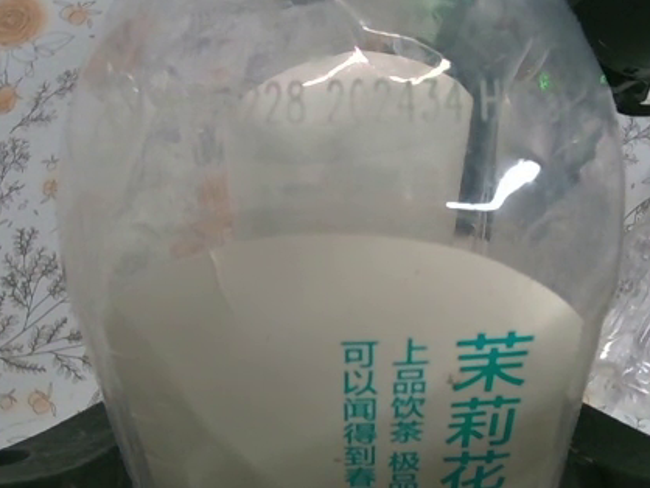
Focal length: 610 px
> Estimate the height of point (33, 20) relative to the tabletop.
0.0 inches
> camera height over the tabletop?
14.3 inches
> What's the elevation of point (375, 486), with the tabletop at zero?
11.4 inches
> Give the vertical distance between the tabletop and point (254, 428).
11.6 inches
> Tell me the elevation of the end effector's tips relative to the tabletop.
8.4 inches
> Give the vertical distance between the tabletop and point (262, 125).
12.2 inches
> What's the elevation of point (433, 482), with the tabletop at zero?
11.3 inches
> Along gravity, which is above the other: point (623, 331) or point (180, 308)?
point (180, 308)
